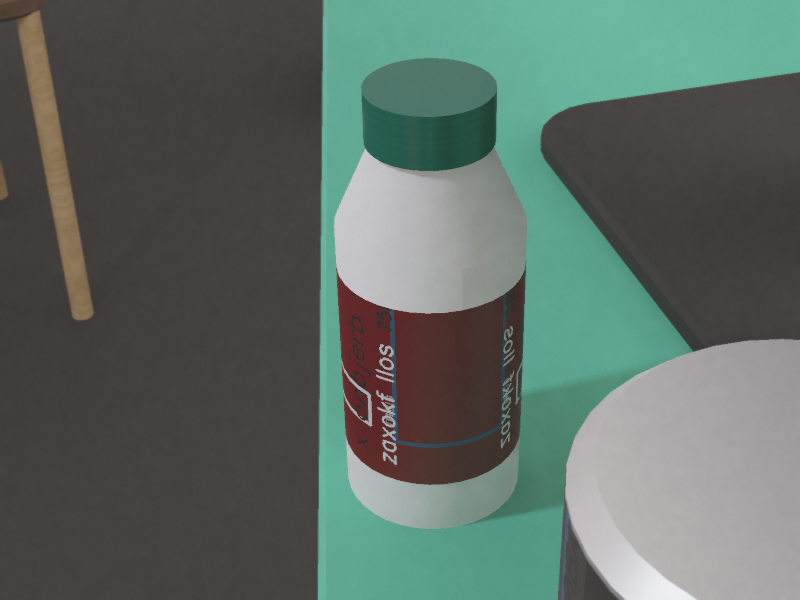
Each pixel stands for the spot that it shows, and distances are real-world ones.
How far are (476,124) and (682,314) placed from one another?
0.137 meters

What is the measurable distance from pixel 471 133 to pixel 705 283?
14.8 centimetres

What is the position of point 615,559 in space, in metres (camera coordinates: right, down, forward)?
(0.029, 0.035, 0.185)

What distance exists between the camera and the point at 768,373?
0.707 feet

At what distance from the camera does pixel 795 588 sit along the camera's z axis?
0.178 m

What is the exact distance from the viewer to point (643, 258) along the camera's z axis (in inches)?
16.93

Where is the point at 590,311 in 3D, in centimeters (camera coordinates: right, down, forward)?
(5.9, 0.4, 42.3)

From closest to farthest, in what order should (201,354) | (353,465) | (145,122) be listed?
1. (353,465)
2. (201,354)
3. (145,122)

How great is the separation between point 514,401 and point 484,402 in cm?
1.4

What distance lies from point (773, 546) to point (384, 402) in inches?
6.00

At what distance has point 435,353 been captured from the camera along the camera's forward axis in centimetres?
31.4

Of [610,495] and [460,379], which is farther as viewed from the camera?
[460,379]

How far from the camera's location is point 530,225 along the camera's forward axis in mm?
466

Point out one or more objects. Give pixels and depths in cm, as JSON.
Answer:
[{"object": "bottle", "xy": [431, 299], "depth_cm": 30.6}]

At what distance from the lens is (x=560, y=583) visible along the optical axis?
20.9 centimetres

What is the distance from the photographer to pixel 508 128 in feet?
1.727

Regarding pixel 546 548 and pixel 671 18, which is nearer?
pixel 546 548

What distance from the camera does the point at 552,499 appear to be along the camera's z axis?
35.3 cm
